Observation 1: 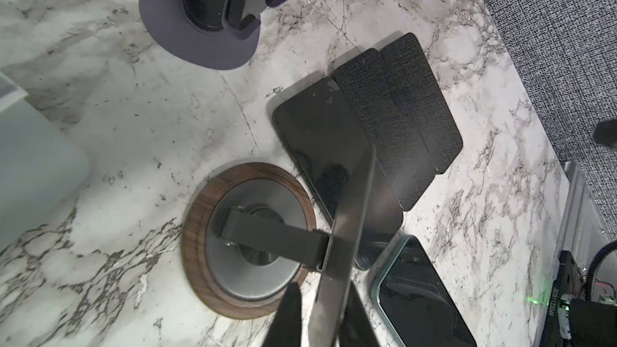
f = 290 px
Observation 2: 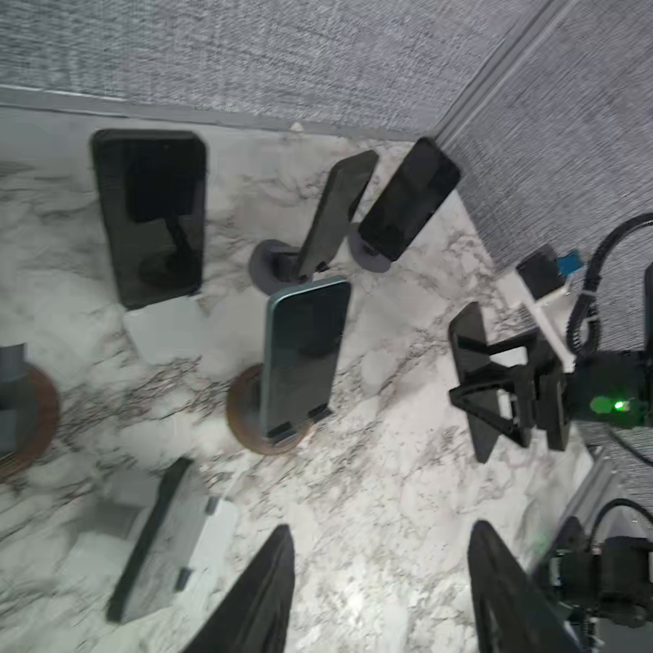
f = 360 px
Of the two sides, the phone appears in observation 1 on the right.
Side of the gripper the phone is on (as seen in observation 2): right
